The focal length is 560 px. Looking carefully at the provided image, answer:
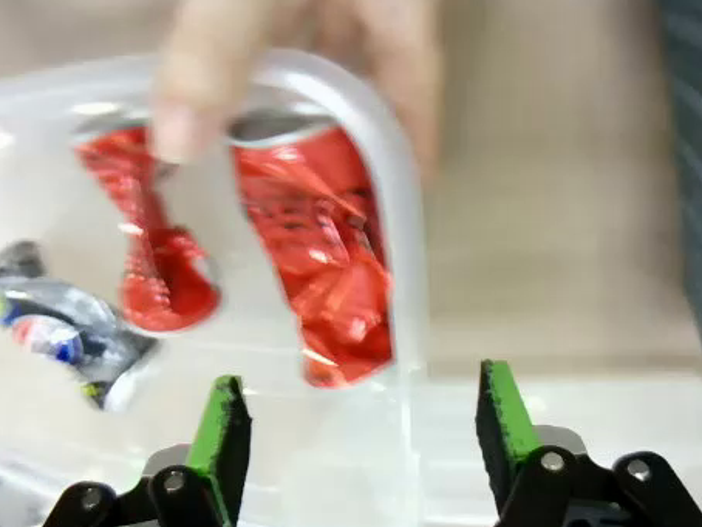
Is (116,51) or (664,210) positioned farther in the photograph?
(116,51)

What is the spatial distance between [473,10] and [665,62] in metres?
0.12

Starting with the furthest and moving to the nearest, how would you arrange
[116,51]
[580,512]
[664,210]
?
[116,51] → [664,210] → [580,512]

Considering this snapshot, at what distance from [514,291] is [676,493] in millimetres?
286

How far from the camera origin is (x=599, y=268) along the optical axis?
0.34 metres

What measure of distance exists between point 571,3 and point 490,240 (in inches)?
6.23

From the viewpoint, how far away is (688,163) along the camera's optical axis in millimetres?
262

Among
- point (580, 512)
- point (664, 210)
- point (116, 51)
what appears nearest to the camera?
point (580, 512)

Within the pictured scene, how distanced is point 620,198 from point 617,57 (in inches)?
3.45

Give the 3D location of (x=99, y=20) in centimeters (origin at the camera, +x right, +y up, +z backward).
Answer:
(-18.4, 17.8, -35.5)

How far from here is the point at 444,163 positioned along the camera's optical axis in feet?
1.12

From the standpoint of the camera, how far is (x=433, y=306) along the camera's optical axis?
15.38 inches

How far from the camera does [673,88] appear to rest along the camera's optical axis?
10.55 inches

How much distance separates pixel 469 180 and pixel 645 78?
0.419 feet

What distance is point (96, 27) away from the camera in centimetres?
35.8

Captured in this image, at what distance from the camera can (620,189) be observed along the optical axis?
12.48 inches

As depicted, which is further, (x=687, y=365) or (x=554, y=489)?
(x=687, y=365)

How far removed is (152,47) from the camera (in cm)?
35.5

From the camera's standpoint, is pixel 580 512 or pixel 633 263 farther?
pixel 633 263

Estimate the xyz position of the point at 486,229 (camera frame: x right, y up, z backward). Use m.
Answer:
(0.088, 0.022, -0.354)

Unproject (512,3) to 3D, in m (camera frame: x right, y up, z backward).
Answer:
(0.092, 0.148, -0.286)

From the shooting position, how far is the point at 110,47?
36.3 cm

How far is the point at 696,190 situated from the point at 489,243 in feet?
0.46
